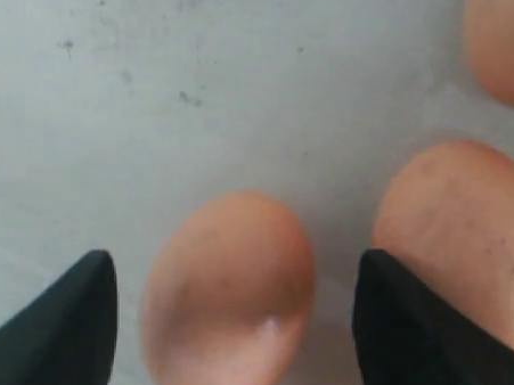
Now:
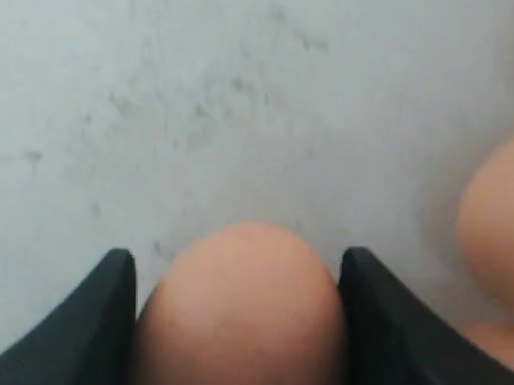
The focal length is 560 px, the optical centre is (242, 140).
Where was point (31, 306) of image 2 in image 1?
[143, 189]
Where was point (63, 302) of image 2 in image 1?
on the gripper
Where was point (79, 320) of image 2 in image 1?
on the gripper
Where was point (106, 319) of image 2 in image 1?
on the gripper
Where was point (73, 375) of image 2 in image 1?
on the gripper
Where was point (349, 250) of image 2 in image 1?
on the gripper
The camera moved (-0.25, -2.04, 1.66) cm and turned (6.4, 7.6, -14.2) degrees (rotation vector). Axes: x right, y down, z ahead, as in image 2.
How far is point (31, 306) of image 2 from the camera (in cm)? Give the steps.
Same point in image 1: (143, 189)
Lens distortion: small
Without the rotation = (143, 189) rotated by (-6.4, -7.6, 14.2) degrees = (45, 218)
Parallax in y = 218 - 306 = -88 px
Pixels from centre = 218 - 140 = 78 px
Depth = (focal length · move down - pixels from centre · move ahead) / parallax = (560 · (-2.04) - 78 · 1.66) / (-88) = (-1142.4 - 129.48) / (-88) = -1271.88 / (-88) = 14.5 cm
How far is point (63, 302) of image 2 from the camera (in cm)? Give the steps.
Same point in image 1: it moves with the camera, so can't triangulate
Estimated depth ≈ 9.3 cm
